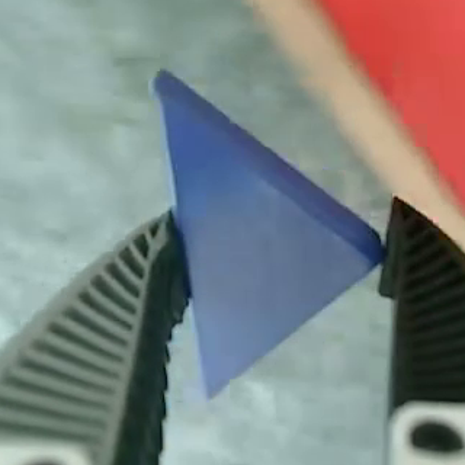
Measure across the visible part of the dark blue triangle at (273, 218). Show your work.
Actual size ~ 2.9 cm
Opposite edges: (178, 235), (343, 206)
Apparent size = sqrt((343 - 178)**2 + (235 - 206)**2) = 168 px
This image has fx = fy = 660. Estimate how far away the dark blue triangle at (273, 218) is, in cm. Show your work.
Depth = focal length * actual size / apparent size = 660 * 2.9 / 168 = 11.4 cm
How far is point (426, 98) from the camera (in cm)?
14.4
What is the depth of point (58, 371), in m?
0.09
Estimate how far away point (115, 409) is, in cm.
8.0
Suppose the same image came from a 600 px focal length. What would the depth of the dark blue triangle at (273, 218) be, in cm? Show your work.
Depth = focal length * actual size / apparent size = 600 * 2.9 / 168 = 10.4 cm
